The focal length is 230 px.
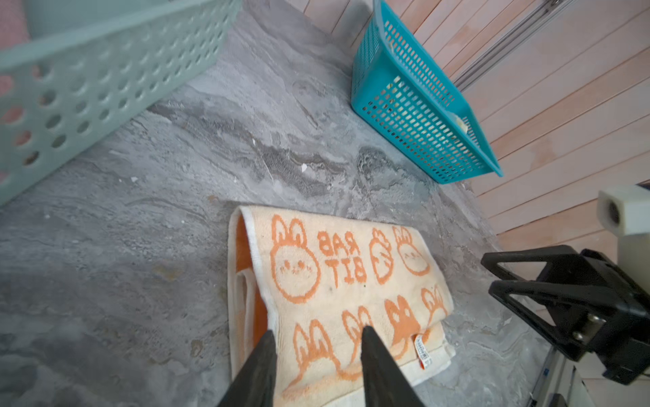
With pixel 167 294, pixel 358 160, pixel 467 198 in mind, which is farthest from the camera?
pixel 467 198

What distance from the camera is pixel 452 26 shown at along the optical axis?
1.939 feet

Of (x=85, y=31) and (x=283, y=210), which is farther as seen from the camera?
(x=283, y=210)

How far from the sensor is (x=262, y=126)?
0.839ft

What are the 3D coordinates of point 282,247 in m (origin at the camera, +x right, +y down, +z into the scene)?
(-0.028, 0.027, 0.178)

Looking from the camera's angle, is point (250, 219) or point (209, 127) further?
point (209, 127)

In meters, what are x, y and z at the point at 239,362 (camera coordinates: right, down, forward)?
(-0.051, 0.093, 0.148)

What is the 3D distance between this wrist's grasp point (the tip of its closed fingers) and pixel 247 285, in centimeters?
8.0

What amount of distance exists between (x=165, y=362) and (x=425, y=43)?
0.786 metres

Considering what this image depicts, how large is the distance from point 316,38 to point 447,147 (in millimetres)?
323

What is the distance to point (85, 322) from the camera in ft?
0.389

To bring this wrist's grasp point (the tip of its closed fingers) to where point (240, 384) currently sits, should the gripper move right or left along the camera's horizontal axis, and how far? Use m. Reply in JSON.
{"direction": "left", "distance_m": 0.022}

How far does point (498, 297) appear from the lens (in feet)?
0.738

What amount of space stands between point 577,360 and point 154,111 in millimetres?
412

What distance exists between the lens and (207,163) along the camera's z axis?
0.197 meters

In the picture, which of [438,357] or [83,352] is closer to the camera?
[83,352]

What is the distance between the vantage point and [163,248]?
15.2cm

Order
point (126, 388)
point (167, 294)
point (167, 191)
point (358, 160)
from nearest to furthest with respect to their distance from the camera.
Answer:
1. point (126, 388)
2. point (167, 294)
3. point (167, 191)
4. point (358, 160)

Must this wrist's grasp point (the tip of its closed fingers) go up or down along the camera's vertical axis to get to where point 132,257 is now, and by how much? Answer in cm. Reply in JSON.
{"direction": "up", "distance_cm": 2.3}

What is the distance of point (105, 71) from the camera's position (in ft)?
0.396

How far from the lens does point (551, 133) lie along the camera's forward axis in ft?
1.960

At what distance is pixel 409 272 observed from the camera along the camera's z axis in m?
0.266

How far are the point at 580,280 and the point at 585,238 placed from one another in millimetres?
507

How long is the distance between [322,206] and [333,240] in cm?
5.2

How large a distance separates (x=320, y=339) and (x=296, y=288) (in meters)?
0.037

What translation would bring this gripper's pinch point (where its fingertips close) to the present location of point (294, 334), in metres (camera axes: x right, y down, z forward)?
(-0.015, 0.026, 0.057)

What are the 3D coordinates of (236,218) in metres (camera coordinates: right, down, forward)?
(-0.066, 0.006, 0.184)
